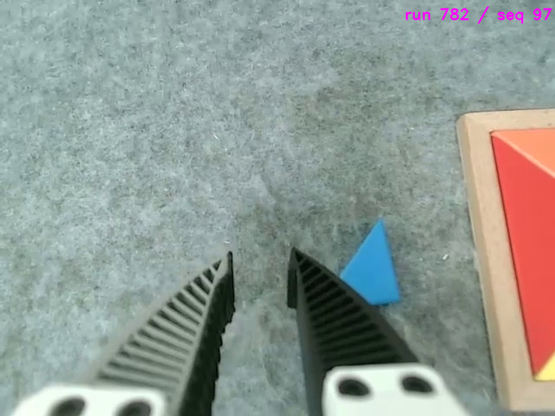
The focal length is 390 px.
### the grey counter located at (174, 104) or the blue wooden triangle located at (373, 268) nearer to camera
The blue wooden triangle

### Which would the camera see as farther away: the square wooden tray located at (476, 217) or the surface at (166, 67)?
The surface at (166, 67)

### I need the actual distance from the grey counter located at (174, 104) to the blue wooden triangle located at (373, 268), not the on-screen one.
13.0 centimetres

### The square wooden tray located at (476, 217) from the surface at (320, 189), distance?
6.9 centimetres

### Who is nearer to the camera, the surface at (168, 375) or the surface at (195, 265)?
The surface at (168, 375)

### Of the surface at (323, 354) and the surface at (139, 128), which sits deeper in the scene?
The surface at (139, 128)

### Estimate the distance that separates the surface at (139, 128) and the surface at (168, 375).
15.3 centimetres

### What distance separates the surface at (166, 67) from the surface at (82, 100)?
4.8 centimetres

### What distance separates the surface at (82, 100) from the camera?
21.2 centimetres

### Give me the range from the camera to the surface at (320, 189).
18.5 centimetres

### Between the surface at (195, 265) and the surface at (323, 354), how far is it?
10.6 centimetres

